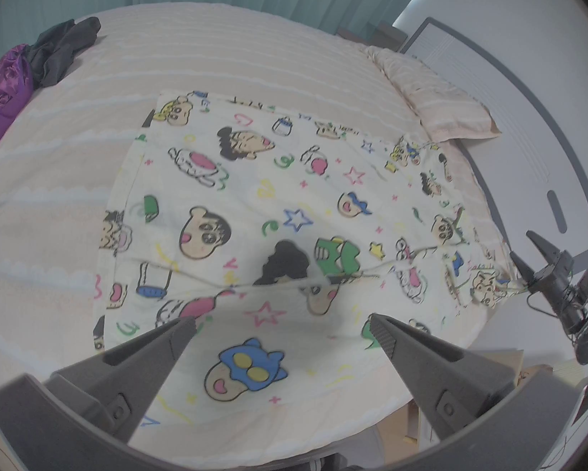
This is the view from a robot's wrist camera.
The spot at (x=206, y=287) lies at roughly five inches from the camera.
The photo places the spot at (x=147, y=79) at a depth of seven inches.
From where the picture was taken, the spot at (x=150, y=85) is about seven inches away.
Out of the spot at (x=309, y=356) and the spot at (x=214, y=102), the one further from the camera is the spot at (x=214, y=102).
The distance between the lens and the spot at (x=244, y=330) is five inches.
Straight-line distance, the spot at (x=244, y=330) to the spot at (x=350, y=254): five inches.
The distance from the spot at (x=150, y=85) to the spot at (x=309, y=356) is fifteen inches.
